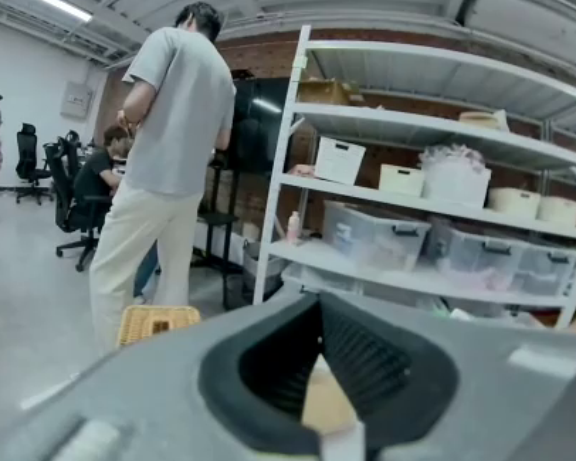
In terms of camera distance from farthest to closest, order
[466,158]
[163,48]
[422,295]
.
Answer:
[422,295] > [466,158] > [163,48]

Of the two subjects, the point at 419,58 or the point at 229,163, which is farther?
the point at 229,163

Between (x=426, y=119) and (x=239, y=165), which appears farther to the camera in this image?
(x=239, y=165)

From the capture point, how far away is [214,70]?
2.328ft

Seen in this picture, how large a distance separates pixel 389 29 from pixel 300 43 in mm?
1022

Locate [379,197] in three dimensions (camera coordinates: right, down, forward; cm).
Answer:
(45.1, -15.3, 99.3)

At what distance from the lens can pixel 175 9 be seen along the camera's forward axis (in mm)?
1634

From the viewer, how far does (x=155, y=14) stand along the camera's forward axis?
1714 mm

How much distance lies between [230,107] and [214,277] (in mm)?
1440

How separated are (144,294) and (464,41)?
3222 mm

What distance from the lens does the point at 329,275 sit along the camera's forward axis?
1.394 metres

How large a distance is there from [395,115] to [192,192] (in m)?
1.013

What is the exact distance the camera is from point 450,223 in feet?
4.214

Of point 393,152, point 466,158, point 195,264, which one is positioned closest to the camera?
point 466,158

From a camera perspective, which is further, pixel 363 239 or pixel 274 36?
pixel 274 36

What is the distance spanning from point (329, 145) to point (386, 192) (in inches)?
15.01

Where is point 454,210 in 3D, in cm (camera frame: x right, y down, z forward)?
(80.1, -6.8, 86.3)

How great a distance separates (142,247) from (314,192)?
126.7cm

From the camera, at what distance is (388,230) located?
0.966 metres

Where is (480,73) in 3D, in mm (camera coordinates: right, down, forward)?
(1083, -849, 720)

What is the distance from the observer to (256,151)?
4.705 ft

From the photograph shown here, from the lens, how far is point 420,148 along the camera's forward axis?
4.345 ft

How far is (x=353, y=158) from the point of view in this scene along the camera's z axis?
103.0 cm
